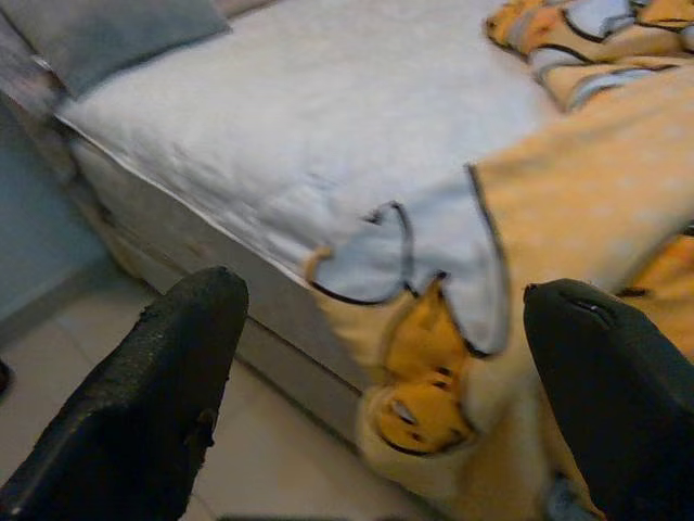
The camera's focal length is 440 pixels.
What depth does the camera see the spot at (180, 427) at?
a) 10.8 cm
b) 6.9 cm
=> b
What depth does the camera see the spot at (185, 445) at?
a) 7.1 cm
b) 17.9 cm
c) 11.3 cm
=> a
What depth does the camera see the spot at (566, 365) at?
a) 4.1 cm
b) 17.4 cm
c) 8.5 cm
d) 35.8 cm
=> c
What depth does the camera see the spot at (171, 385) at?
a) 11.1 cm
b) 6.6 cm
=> b
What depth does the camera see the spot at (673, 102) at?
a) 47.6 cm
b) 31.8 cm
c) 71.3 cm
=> b
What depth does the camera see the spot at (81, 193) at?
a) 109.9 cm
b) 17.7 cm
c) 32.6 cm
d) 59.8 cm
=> a
